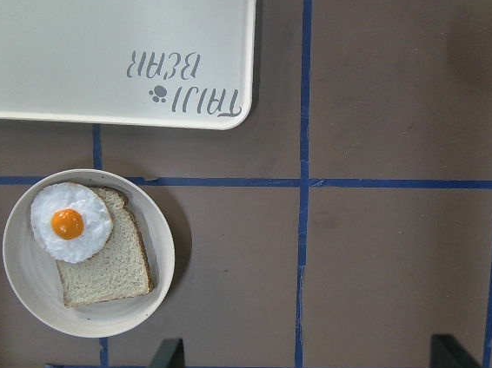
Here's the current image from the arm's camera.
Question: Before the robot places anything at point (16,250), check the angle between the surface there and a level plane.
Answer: Approximately 38 deg

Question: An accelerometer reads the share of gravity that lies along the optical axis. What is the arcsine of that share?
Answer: Approximately 84 deg

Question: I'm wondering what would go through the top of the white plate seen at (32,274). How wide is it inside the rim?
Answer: Approximately 18.9 centimeters

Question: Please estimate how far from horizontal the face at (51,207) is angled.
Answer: Approximately 14 deg

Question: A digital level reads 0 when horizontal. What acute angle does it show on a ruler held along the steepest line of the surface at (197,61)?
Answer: Approximately 0 deg

